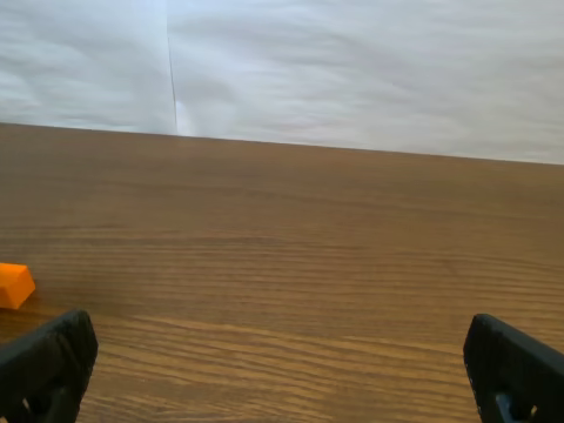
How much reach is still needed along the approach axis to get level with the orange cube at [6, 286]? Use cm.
about 16.9 cm

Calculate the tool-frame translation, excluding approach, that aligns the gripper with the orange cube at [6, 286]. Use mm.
225 mm left, 124 mm down

